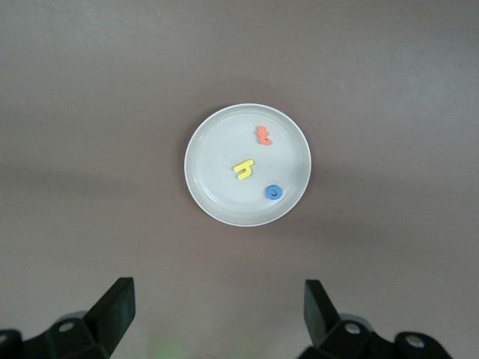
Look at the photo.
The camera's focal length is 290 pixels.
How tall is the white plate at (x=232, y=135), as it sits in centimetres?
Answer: 1.9 centimetres
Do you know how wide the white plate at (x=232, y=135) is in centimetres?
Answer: 19.8 centimetres
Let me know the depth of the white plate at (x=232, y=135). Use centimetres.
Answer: 45.5 centimetres
